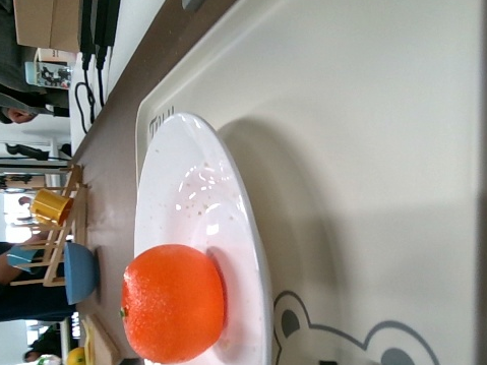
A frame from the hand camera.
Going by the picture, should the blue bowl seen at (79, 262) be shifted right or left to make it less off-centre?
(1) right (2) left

(1)

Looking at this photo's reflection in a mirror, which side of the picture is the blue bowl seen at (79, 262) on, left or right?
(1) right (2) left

(1)

